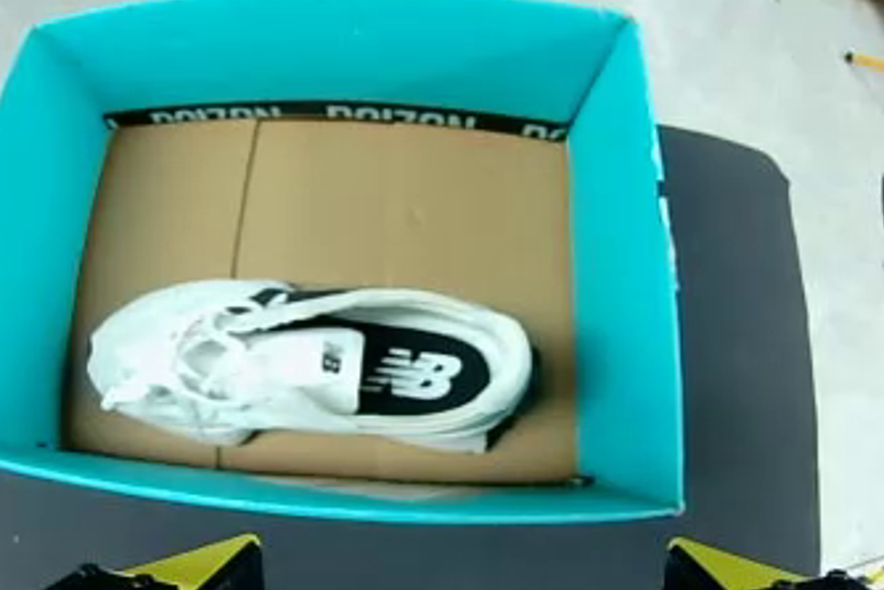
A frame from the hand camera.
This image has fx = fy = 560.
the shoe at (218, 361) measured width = 7.7 centimeters
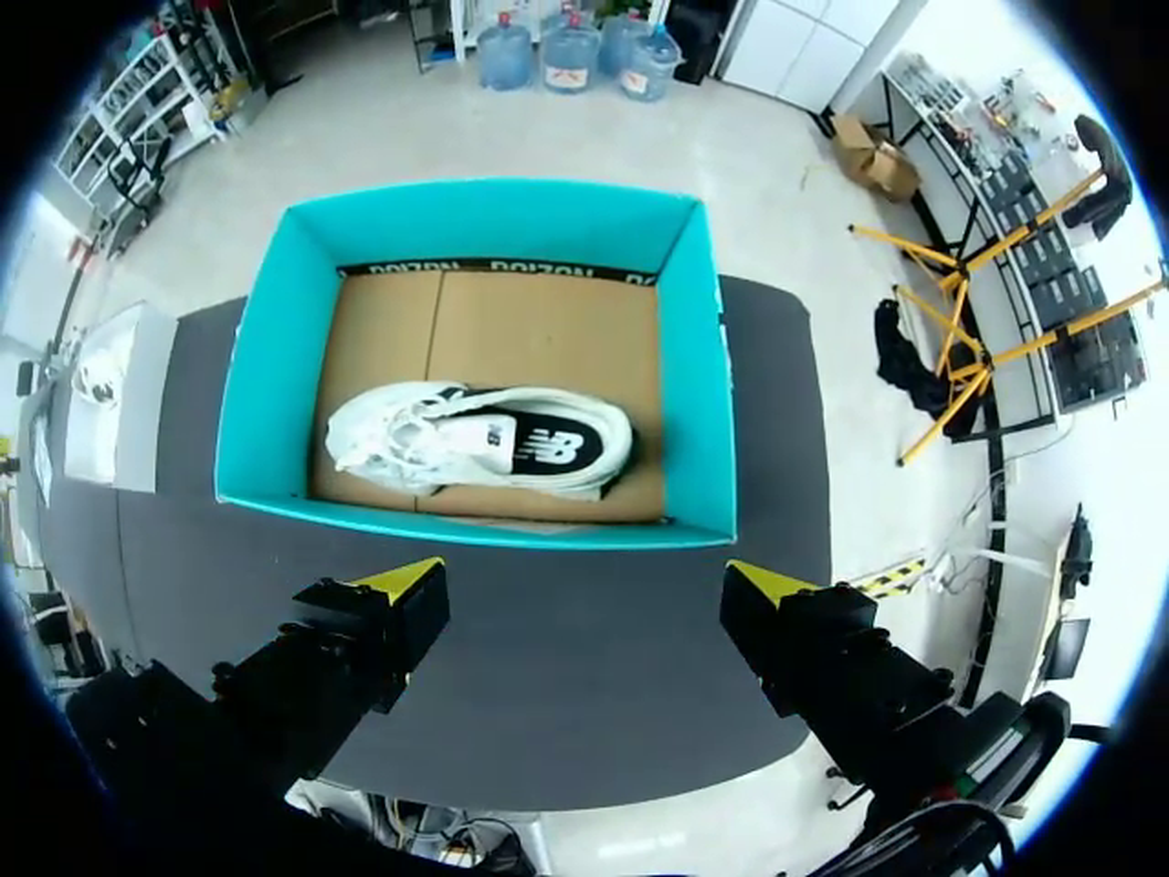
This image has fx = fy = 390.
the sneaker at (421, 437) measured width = 7.4 centimeters
